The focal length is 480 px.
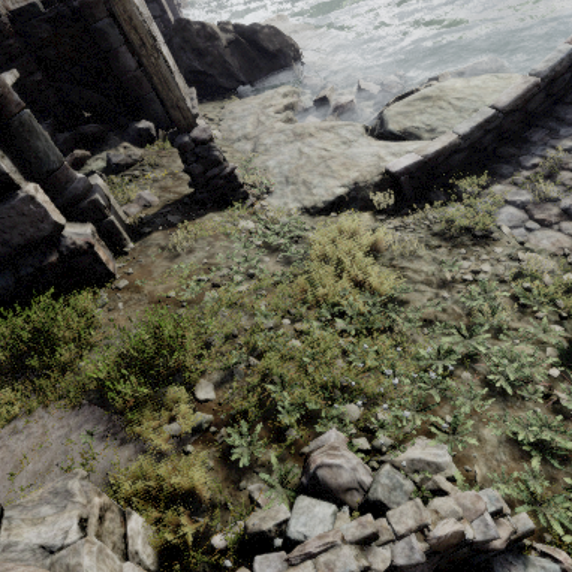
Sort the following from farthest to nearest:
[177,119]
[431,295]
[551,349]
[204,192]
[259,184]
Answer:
1. [259,184]
2. [204,192]
3. [177,119]
4. [431,295]
5. [551,349]

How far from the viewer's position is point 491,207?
663cm

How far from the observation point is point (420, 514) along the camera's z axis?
2.78 metres

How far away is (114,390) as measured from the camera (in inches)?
183

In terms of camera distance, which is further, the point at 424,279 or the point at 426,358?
the point at 424,279

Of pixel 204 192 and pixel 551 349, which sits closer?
pixel 551 349

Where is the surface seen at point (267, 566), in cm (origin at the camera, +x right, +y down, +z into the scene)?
(-9, 146, 259)

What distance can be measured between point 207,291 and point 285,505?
2852mm

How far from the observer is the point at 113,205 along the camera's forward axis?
6.88m

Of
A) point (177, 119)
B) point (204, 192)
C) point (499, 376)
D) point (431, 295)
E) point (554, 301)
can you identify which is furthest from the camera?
point (204, 192)

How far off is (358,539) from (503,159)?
643 cm

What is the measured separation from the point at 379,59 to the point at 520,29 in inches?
175

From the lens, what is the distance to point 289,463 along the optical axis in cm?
386

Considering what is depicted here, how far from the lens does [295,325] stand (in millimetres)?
5058

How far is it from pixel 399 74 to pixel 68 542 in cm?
1278

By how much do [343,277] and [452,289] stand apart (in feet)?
4.12

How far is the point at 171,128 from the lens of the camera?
10500 millimetres

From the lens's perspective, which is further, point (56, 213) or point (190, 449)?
point (56, 213)

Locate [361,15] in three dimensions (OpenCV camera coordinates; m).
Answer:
(3.43, -12.19, 20.80)

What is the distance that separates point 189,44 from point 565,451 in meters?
14.0

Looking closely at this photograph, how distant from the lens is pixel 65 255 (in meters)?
5.82

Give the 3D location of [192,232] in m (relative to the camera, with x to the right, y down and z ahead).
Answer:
(-1.29, -0.76, 6.73)

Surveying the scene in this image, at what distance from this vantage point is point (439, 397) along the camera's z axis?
4008 mm
